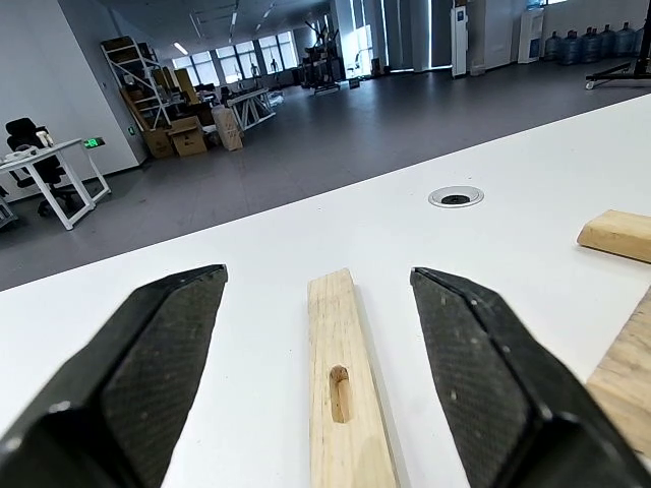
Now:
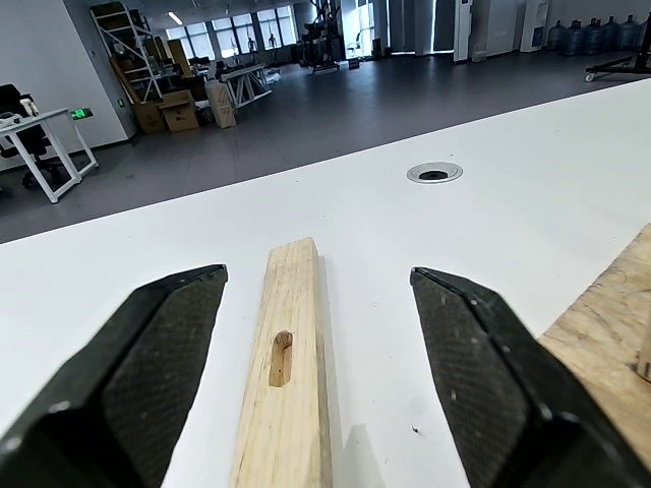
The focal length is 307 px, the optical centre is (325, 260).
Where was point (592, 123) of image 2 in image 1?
[605, 141]
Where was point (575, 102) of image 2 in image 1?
[585, 119]
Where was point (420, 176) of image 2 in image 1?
[442, 200]
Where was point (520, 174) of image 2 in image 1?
[541, 195]
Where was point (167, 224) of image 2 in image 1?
[200, 255]
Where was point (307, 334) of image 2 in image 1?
[362, 368]
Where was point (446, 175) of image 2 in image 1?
[467, 199]
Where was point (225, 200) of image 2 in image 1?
[253, 230]
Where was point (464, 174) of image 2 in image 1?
[486, 197]
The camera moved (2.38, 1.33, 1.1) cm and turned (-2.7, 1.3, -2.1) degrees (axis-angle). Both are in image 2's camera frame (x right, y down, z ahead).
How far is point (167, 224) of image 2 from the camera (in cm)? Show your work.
In image 1: (200, 255)
Lens distortion: small
Corrected for the turn = (200, 255) rotated by (2.7, -1.3, 2.1) degrees = (192, 236)
Parallax in x = 192 − 167 = 25 px
Pixels from centre = 192 − 325 = -133 px
Depth = (focal length × move right − pixels from centre × move ahead) / parallax = (307 × 2.38 − (-133) × 1.1) / 25 = (730.66 − (-146.3)) / 25 = 876.96 / 25 = 35.1 cm
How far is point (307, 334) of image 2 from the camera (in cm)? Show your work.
In image 1: (362, 368)
Lens distortion: small
Corrected for the turn = (362, 368) rotated by (2.7, -1.3, 2.1) degrees = (351, 353)
Parallax in x = 351 − 307 = 44 px
Pixels from centre = 351 − 325 = 26 px
Depth = (focal length × move right − pixels from centre × move ahead) / parallax = (307 × 2.38 − 26 × 1.1) / 44 = (730.66 − 28.6) / 44 = 702.06 / 44 = 16.0 cm
